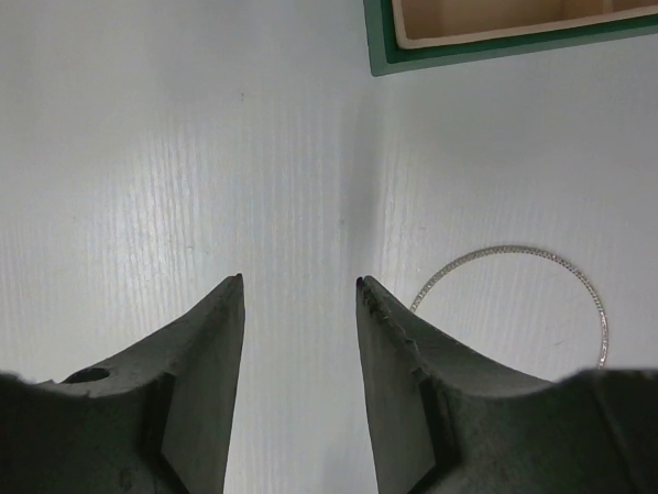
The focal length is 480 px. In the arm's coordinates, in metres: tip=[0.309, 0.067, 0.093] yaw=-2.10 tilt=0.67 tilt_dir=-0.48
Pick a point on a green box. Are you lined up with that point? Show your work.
Green box: at (392, 58)
Where the gripper would land, going straight down: (307, 228)
Offset right in the image ≈ 0.030 m
Offset up in the image ≈ 0.071 m
Image right, in the arm's axes = (cos(yaw), sin(yaw)) = (cos(-2.10), sin(-2.10)) = (-0.505, -0.863)
Image up, in the arm's axes = (-sin(yaw), cos(yaw)) = (0.863, -0.505)
Move = offset right · image right + offset up · image up = 0.030 · (-0.505, -0.863) + 0.071 · (0.863, -0.505) = (0.046, -0.062) m
Target = tip + move = (0.309, 0.067) + (0.046, -0.062) = (0.355, 0.005) m
Distance to move = √(0.046² + (-0.062)²) = 0.077 m
Lined up (within 0.02 m)? 0.077 ≥ 0.02, so no
